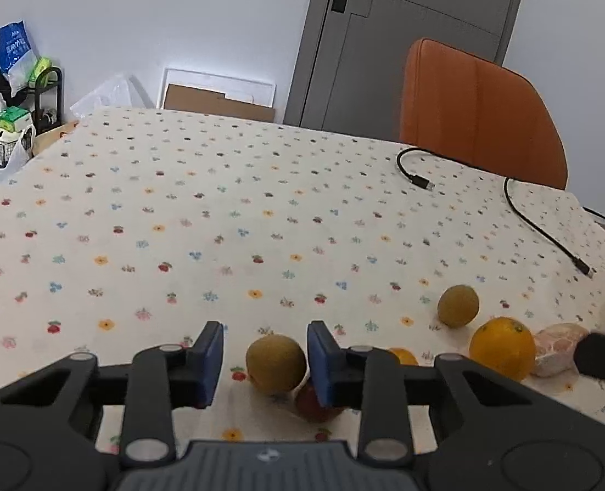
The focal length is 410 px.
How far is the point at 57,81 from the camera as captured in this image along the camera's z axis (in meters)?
1.420

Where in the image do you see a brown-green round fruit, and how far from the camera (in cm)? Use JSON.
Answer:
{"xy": [274, 363], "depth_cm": 15.6}

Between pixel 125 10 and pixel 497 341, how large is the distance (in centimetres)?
172.2

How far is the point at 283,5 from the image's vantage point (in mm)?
1405

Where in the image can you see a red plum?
[316,403]

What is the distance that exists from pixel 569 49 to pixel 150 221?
5.080ft

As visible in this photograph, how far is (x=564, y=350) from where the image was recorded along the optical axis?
208mm

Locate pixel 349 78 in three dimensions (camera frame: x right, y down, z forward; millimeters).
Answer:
(204, -681, 1576)

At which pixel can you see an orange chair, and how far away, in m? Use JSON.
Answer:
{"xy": [480, 115], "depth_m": 0.683}

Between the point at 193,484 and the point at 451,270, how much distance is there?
27.1cm

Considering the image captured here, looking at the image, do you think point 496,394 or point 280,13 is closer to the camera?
point 496,394

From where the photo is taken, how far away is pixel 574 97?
112.4cm

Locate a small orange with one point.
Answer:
(402, 355)

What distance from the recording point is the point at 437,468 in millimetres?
55

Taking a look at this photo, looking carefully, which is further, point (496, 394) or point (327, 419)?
point (327, 419)

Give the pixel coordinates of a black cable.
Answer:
(582, 265)

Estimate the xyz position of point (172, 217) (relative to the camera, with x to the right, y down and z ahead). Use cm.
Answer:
(-8.7, -1.9, 26.3)

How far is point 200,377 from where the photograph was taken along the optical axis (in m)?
0.098

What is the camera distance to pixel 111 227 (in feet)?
0.776

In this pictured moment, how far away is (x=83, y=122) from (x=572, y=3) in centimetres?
161.0

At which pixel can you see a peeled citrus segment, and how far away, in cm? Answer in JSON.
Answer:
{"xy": [558, 349], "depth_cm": 20.9}

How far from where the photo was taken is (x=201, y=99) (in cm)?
151.7

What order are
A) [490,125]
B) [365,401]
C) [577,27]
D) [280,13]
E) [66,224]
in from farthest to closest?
[280,13] → [577,27] → [490,125] → [66,224] → [365,401]
